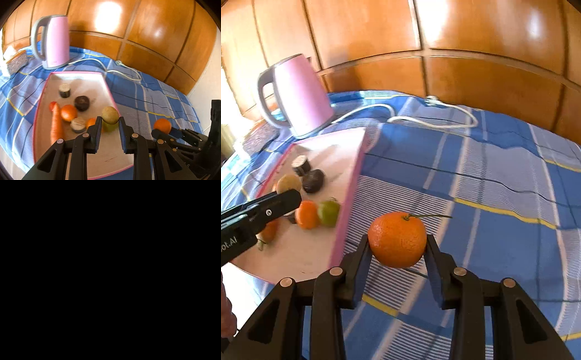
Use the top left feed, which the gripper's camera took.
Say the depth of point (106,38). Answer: Depth: 0.398 meters.
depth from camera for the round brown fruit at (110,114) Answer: The depth is 0.112 meters.
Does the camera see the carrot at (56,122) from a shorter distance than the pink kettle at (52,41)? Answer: yes
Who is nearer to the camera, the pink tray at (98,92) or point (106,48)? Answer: That would be the pink tray at (98,92).
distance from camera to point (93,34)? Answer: Close to 0.386 meters.
